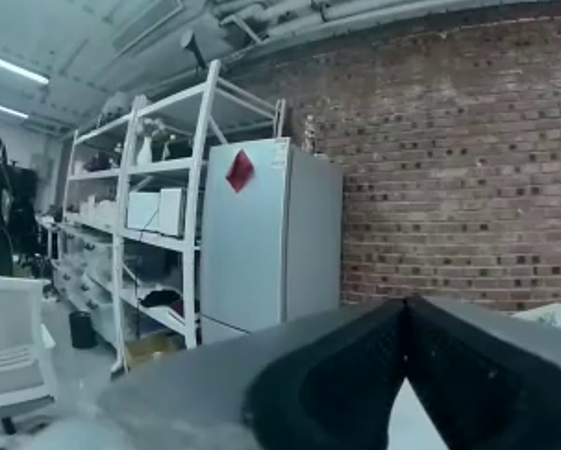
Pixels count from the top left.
Prompt: Next: the spot at pixel <506, 208> or the spot at pixel <376, 147>, which is closer to the camera?
Response: spot at pixel <506, 208>

Prompt: Say the depth of the red brick wall at <536, 154>. In cm, please. Leave out the unit.
Response: 90.1

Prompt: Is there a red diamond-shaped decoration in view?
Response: Yes, there is a red diamond-shaped decoration.

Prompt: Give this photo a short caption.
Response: Workshop with shelves, fridge and brick wall

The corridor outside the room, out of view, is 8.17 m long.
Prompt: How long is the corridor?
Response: 8.17 m

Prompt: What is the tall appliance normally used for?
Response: Keeping food and drinks cold

Prompt: Where along the depth axis is the spot at pixel <473, 112>, counting from the camera in cm? Leave out the unit.
Response: 108.5

